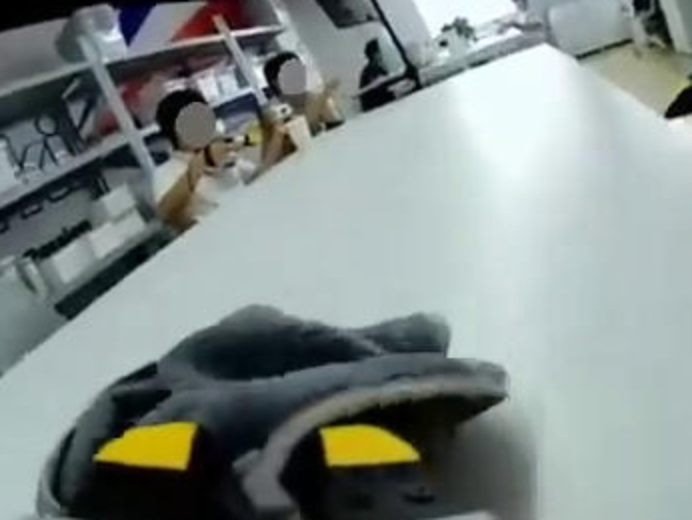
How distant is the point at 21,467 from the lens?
328 mm

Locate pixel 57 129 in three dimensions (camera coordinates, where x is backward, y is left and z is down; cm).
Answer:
(-234.3, 201.1, -91.5)

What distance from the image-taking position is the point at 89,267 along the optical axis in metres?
1.937

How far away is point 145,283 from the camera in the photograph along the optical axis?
0.844 meters

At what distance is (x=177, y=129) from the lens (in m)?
1.519

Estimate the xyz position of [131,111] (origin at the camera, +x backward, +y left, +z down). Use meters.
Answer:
(-2.948, 1.728, -1.216)

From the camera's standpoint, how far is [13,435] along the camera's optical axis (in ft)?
1.331

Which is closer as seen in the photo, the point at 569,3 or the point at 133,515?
the point at 133,515

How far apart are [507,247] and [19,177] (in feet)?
9.324

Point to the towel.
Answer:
(287,371)

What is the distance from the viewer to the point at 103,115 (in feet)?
8.644

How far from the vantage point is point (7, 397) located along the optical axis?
551 millimetres

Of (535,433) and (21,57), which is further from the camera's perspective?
(21,57)

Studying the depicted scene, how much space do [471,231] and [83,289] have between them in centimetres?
255.9

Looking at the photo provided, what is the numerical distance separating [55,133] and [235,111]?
5.892 feet

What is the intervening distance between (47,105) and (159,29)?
1.783m

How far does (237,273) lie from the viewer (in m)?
0.636

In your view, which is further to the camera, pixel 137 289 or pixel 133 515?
pixel 137 289
